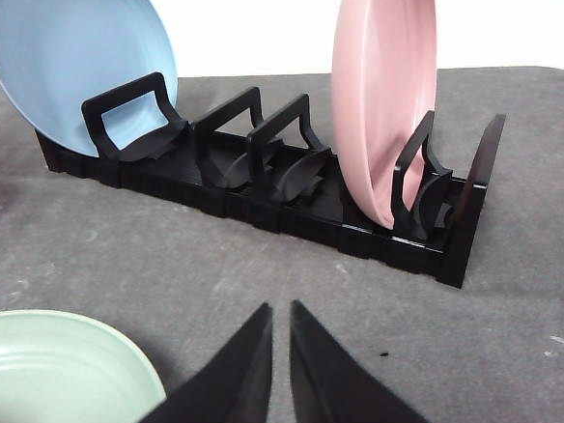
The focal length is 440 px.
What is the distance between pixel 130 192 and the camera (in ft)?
1.331

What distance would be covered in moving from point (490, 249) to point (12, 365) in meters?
0.319

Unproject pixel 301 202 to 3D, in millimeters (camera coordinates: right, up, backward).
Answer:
(17, 8, -369)

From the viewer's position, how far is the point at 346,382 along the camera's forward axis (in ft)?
0.267

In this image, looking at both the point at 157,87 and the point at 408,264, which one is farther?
the point at 157,87

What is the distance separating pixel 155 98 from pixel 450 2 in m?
0.442

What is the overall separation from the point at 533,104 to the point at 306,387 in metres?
0.589

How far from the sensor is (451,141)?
47.8cm

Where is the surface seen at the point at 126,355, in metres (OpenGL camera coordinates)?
(-0.081, -0.075, -0.228)

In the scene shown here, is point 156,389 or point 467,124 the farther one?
point 467,124

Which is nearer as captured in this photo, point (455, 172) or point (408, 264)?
point (408, 264)

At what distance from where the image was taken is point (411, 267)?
11.97 inches

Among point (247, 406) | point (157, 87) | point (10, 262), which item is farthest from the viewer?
point (157, 87)

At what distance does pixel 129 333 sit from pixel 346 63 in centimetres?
20.1

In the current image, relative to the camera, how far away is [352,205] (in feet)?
1.012

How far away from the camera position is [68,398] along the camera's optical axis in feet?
0.739

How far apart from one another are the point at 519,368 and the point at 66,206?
36.5 centimetres

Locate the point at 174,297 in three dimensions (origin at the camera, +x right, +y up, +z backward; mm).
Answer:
(-72, -58, -291)

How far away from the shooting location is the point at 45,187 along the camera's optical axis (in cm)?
41.5

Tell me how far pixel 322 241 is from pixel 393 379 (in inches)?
4.72

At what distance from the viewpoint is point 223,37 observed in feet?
2.191

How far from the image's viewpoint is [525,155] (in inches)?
17.62

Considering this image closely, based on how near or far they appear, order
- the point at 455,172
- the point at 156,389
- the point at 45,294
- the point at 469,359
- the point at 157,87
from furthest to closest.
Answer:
the point at 157,87, the point at 455,172, the point at 45,294, the point at 469,359, the point at 156,389
